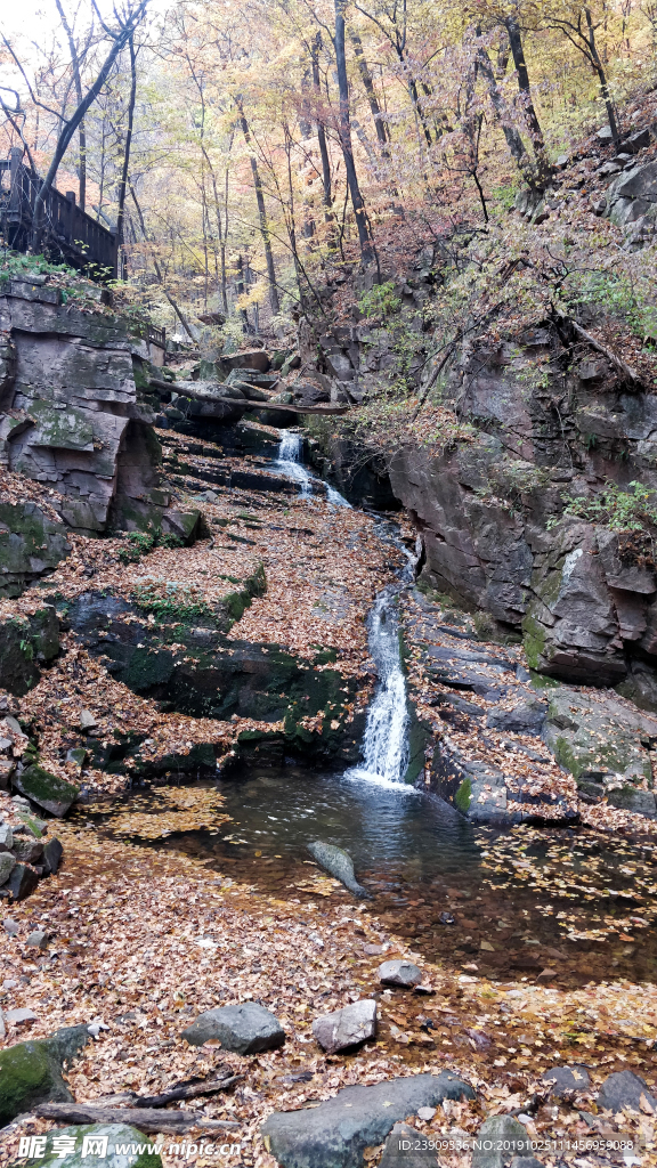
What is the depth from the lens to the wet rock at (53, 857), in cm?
613.3
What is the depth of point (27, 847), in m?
5.828
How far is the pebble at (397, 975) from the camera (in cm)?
481.2
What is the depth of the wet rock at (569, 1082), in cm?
367.4
